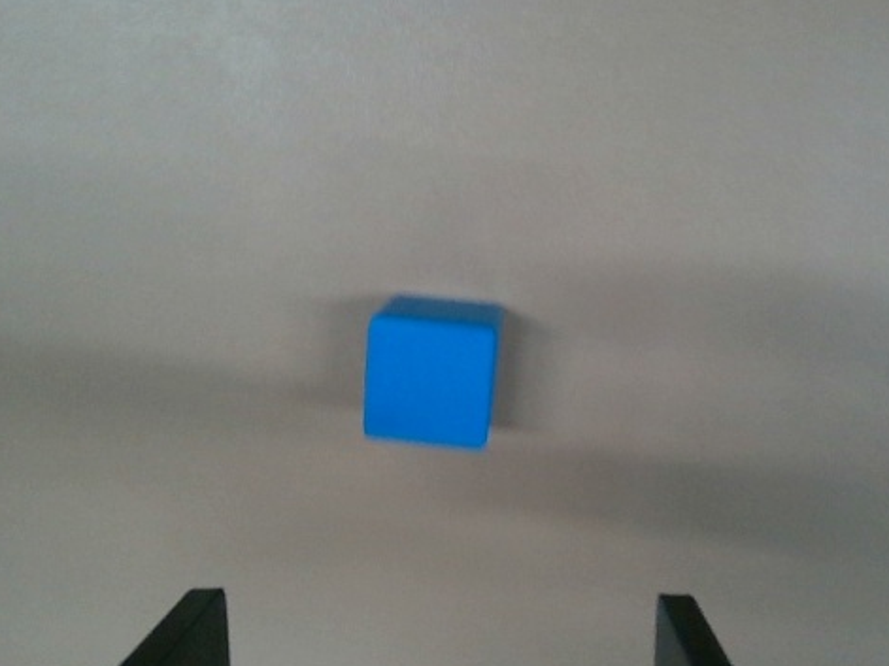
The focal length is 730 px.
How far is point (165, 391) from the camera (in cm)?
33.5
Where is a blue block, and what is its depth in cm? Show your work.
Position in the image: (431, 348)
Endpoints: (367, 364), (493, 377)
Size in pixels = sqrt((493 - 367)^2 + (377 - 364)^2) = 127 px
True size ≈ 4.8 cm
Distance from the camera = focal length * true size / size in pixels = 730 * 4.8 / 127 = 27.6 cm
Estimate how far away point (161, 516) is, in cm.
35.1
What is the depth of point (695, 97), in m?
0.293
